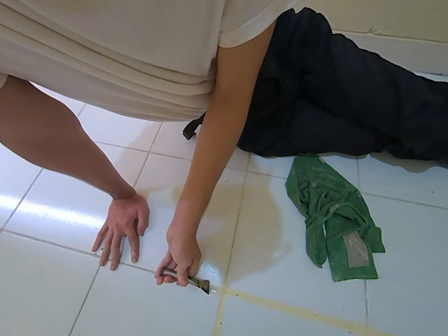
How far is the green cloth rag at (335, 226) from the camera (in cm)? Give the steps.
Edge pixels: (315, 155), (356, 279)
Real size ≈ 31.8 cm
Size in the image = √((356 − 315)² + (279 − 155)²) = 131 px
Focal length ≈ 190 px
Depth = focal length × real size / size in the image = 190 × 31.8 / 131 = 46.1 cm
